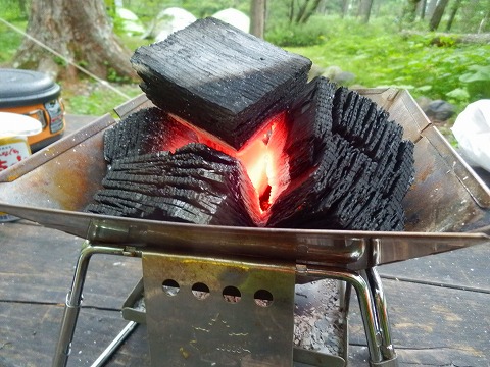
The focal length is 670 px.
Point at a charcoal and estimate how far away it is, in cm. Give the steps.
Location: (236, 110)
Opposite edges: (110, 128), (410, 171)
Size in the image = sqrt((410 - 110)^2 + (171 - 128)^2) = 303 px
Real size ≈ 16.0 cm
Depth = focal length * real size / size in the image = 670 * 16.0 / 303 = 35.4 cm
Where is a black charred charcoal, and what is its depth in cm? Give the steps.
Location: (221, 77)
Opposite edges: (133, 65), (300, 90)
Size in the image = sqrt((300 - 133)^2 + (90 - 65)^2) = 169 px
Real size ≈ 9.3 cm
Depth = focal length * real size / size in the image = 670 * 9.3 / 169 = 36.9 cm
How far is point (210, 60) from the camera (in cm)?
38.1
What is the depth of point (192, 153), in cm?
33.7
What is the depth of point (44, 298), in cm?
46.2
